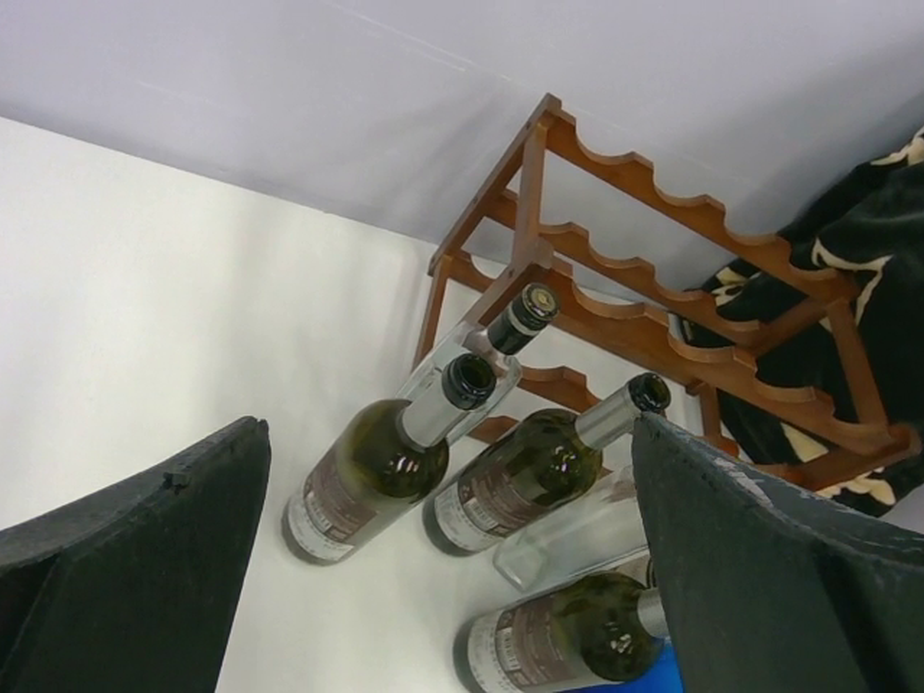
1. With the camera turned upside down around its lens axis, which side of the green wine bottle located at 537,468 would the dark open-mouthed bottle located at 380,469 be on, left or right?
right
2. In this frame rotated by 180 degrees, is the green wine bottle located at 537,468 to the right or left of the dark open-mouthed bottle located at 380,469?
left
